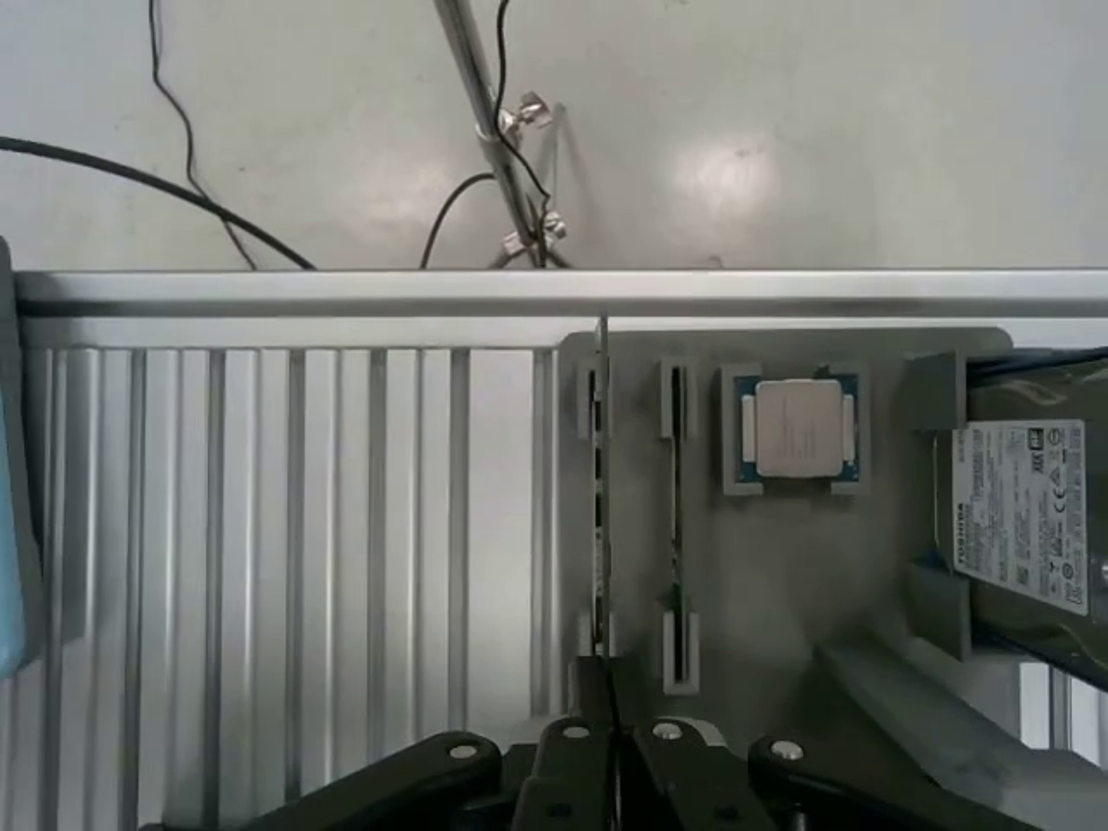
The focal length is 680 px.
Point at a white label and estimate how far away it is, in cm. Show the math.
Location: (1017, 468)
Opposite edges: (1020, 423), (1020, 592)
Apparent span = 592 − 423 = 169 px
Real span ≈ 6.0 cm
Depth = focal length × real span / apparent span = 680 × 6.0 / 169 = 24.1 cm
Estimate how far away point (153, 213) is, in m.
1.220
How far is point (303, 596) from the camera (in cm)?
32.7
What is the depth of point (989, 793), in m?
0.176
